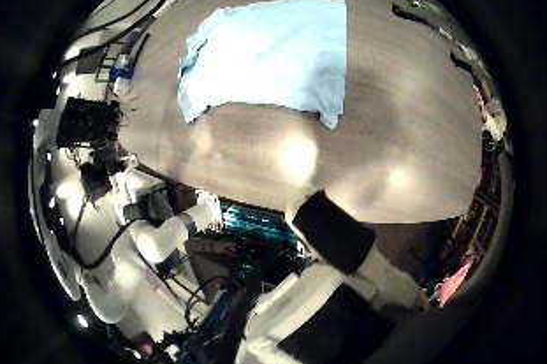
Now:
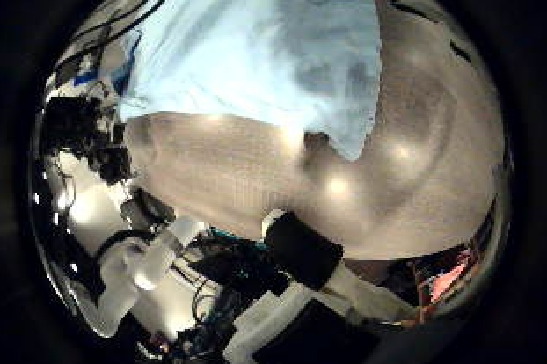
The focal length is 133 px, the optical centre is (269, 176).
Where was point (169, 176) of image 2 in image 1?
[206, 157]
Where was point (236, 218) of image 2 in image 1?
[259, 187]
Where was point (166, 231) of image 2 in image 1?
[182, 213]
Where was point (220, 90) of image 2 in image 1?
[264, 98]
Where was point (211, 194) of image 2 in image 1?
[243, 166]
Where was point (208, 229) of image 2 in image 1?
[220, 221]
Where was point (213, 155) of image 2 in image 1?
[252, 136]
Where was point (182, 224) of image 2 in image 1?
[199, 210]
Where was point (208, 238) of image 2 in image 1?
[218, 232]
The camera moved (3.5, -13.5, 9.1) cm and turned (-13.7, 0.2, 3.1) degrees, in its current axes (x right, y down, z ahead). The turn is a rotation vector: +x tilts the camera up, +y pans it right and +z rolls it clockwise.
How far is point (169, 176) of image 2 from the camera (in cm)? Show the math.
In image 1: (206, 157)
Lens distortion: too large to triangulate
Estimated depth ≈ 26.3 cm
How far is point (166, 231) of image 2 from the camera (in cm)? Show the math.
In image 1: (182, 213)
Lens distortion: too large to triangulate
Estimated depth ≈ 35.2 cm
